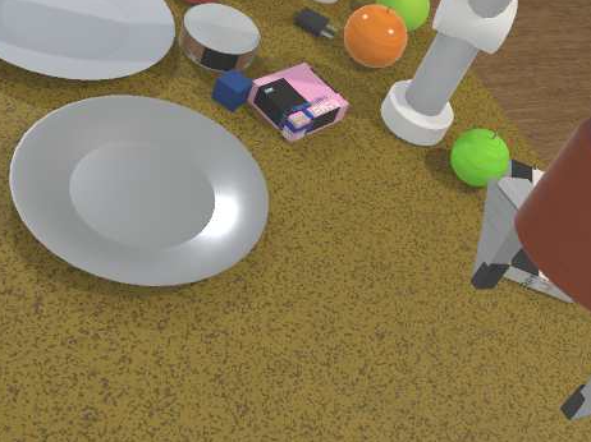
[request] Estimate the camera's range to the can at (219,37). Tell me briefly.
[reply] About 80.1 cm from the camera.
[request] Calculate the distance from the can at (219,37) to the spot at pixel (417,127). Tell me briefly.
[reply] Around 23.9 cm, point to point.
[request] Find the depth of the plate at (60,13). Tell me briefly.
[reply] Roughly 79.3 cm.
[request] Work out how far the spot at pixel (452,162) is from the camera's viewpoint. Tell me briefly.
[reply] Estimated at 81.9 cm.
